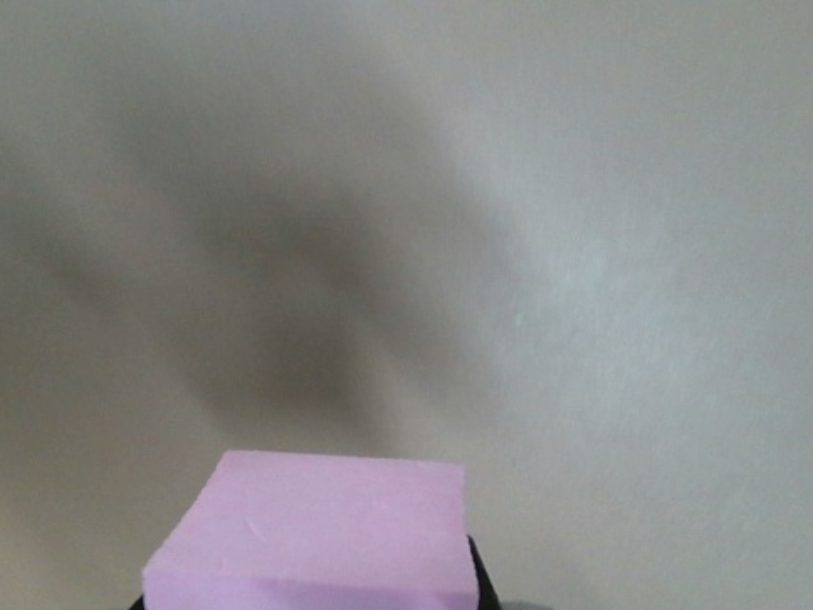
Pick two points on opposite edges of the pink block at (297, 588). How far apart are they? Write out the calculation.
True size ~ 6.1 cm
Edge pixels: (143, 588), (477, 588)
Apparent size = 477 - 143 = 334 px
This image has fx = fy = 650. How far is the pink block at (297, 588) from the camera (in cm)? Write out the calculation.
Distance = focal length * true size / apparent size = 650 * 6.1 / 334 = 11.9 cm
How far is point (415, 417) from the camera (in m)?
0.287
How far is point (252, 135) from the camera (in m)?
0.276
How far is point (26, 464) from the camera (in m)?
0.316
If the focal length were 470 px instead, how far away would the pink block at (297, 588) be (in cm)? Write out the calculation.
Distance = focal length * true size / apparent size = 470 * 6.1 / 334 = 8.6 cm
